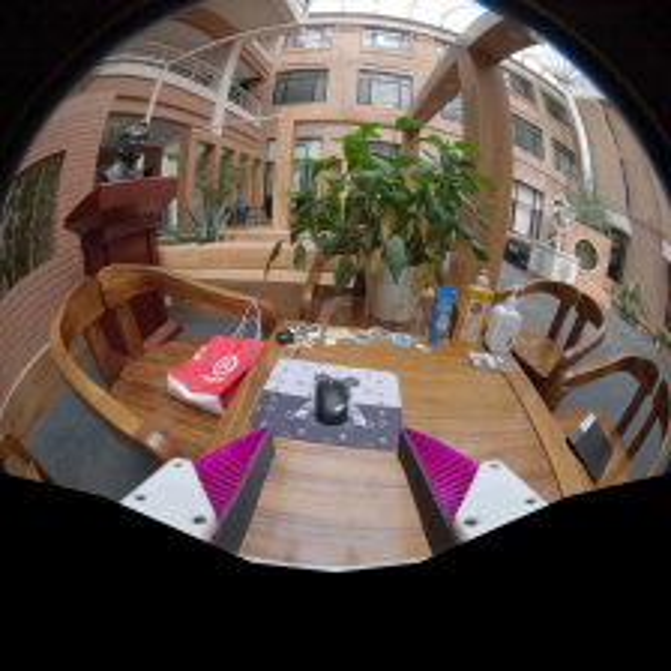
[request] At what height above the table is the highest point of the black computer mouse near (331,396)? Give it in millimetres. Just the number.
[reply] 29
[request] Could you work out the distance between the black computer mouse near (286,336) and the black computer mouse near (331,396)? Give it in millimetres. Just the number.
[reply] 240
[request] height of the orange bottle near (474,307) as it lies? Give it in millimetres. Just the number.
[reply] 194
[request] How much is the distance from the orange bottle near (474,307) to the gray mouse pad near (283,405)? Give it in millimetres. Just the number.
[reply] 509
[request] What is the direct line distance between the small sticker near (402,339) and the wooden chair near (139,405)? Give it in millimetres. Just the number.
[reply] 788
